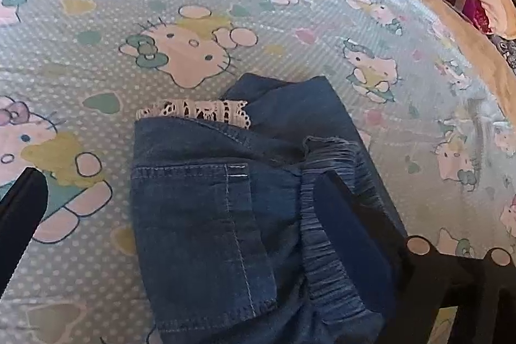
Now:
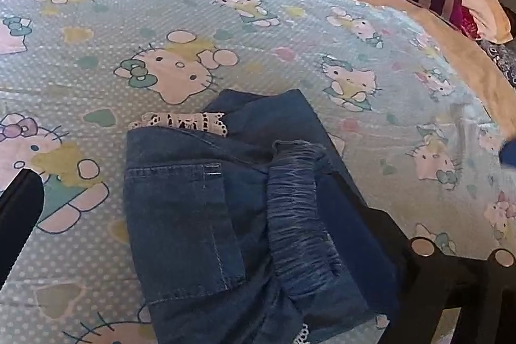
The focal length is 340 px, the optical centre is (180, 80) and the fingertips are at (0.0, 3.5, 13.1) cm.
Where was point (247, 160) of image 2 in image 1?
[275, 159]
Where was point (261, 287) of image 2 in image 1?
[294, 313]
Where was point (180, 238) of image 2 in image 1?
[198, 253]
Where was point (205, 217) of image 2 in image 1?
[228, 228]
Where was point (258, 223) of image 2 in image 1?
[289, 235]
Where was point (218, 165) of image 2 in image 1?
[244, 165]
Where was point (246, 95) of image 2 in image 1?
[267, 81]
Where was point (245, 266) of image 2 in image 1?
[277, 289]
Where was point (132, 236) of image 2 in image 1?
[140, 248]
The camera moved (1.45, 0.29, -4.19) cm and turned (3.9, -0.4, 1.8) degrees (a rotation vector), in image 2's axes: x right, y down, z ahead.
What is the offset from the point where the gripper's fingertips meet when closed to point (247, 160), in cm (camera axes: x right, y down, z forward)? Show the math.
Match in image 1: (275, 159)
Lens distortion: small
Corrected for the turn = (275, 159) rotated by (-3.9, 0.4, -1.8) degrees = (282, 181)
Shift in x = 282 - 247 = 35 px
Pixels from centre = 282 - 180 = 102 px
Depth = (focal length · move right - pixels from centre · move ahead) / shift = (340 · 1.45 - 102 · (-4.19)) / 35 = (493 - (-427.38)) / 35 = 920.38 / 35 = 26.3 cm
Right of the camera ≈ 5.3 cm
Down from the camera ≈ 6.4 cm
From the fingertips = (right, down, depth) - fingertips = (5.3, 6.4, 26.3) - (0.0, 3.5, 13.1) = (5.3, 2.9, 13.2) cm
Between the fingers? no
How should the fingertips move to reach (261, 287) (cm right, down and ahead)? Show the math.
Match in image 1: (294, 313)
Lens distortion: too large to triangulate
Estimated depth ≈ 16.8 cm
Right of the camera ≈ 4.8 cm
Down from the camera ≈ 12.2 cm
From the fingertips = (right, down, depth) - fingertips = (4.8, 12.2, 16.8) - (0.0, 3.5, 13.1) = (4.8, 8.7, 3.7) cm
Between the fingers? no
